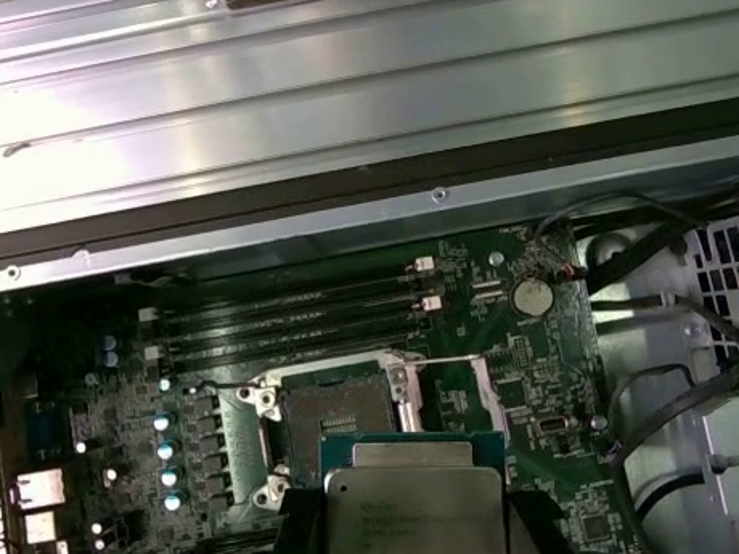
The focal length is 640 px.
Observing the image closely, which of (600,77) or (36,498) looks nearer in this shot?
(36,498)

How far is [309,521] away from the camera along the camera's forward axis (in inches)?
5.40

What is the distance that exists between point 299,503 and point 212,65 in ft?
1.007

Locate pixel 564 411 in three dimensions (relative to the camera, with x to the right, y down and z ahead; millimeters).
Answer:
(103, 71, 338)

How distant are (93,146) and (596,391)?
1.057ft

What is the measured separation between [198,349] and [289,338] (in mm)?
50

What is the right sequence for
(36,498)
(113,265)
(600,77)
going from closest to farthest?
(113,265) → (36,498) → (600,77)

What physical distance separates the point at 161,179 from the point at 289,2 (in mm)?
134

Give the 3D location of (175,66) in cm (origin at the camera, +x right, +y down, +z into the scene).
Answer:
(-11.9, -12.9, 38.2)

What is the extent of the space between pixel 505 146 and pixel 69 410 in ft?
0.907

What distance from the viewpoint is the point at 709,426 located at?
256 mm

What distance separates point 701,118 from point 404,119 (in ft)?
0.658

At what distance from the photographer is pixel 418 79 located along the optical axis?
376 millimetres

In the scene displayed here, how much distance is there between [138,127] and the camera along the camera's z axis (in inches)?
15.00

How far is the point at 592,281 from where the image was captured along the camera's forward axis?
355 mm

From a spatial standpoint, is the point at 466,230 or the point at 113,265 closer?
the point at 113,265

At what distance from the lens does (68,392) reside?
1.137ft

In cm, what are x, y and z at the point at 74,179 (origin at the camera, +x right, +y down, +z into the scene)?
(-17.8, -5.9, 37.9)

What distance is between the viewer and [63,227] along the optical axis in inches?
7.85

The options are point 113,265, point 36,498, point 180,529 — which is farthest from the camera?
point 180,529

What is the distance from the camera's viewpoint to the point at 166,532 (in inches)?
13.36

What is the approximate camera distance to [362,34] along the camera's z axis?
37.9cm

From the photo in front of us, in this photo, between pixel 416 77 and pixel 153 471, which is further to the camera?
pixel 416 77
